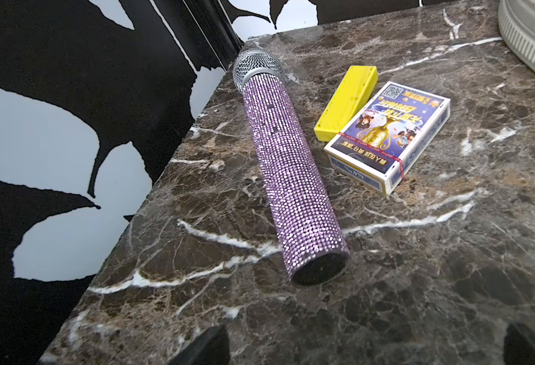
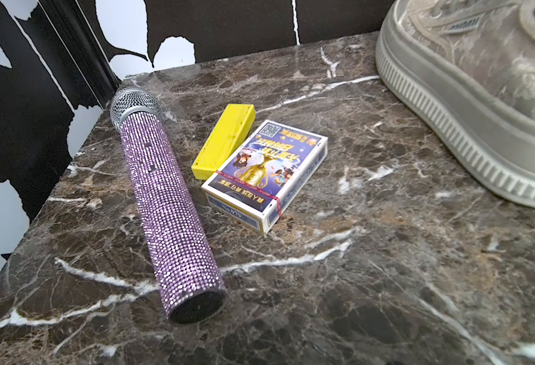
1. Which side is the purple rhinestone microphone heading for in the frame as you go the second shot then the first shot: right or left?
right
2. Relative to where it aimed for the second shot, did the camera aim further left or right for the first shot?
left
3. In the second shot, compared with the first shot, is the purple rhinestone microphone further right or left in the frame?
left
